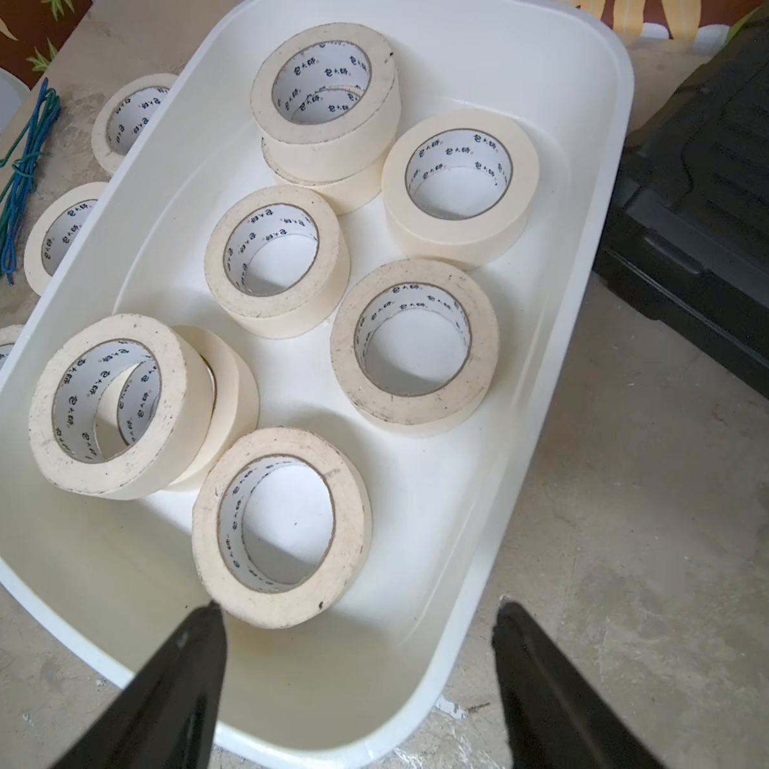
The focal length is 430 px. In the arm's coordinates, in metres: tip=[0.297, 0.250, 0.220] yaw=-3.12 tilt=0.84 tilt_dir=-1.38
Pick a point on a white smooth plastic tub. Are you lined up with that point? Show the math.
White smooth plastic tub: pixel (332, 687)
Spot straight below the gripper: (412, 584)
Gap right in the image ≈ -0.044 m
Gap up in the image ≈ -0.048 m
Image right, in the arm's axes = (cos(yaw), sin(yaw)) = (cos(-3.12), sin(-3.12)) = (-1.000, -0.022)
Image up, in the arm's axes = (-sin(yaw), cos(yaw)) = (0.022, -1.000)
Move = gap right × image right + gap up × image up = -0.044 × (-1.000, -0.022) + (-0.048) × (0.022, -1.000) = (0.043, 0.049) m
Goal = tip + move = (0.297, 0.250) + (0.043, 0.049) = (0.340, 0.299) m
Length of the move = √(0.043² + 0.049²) = 0.065 m
Lined up (within 0.02 m)? 0.065 ≥ 0.02, so no
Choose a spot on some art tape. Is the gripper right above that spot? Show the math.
Art tape: pixel (413, 284)
Spot straight below the gripper: (412, 584)
Gap right in the image ≈ 0.011 m
Gap up in the image ≈ 0.188 m
Image right, in the arm's axes = (cos(yaw), sin(yaw)) = (cos(-3.12), sin(-3.12)) = (-1.000, -0.022)
Image up, in the arm's axes = (-sin(yaw), cos(yaw)) = (0.022, -1.000)
Move = gap right × image right + gap up × image up = 0.011 × (-1.000, -0.022) + 0.188 × (0.022, -1.000) = (-0.007, -0.188) m
Goal = tip + move = (0.297, 0.250) + (-0.007, -0.188) = (0.290, 0.062) m
Length of the move = √((-0.007)² + (-0.188)²) = 0.188 m
Lined up (within 0.02 m)? 0.188 ≥ 0.02, so no
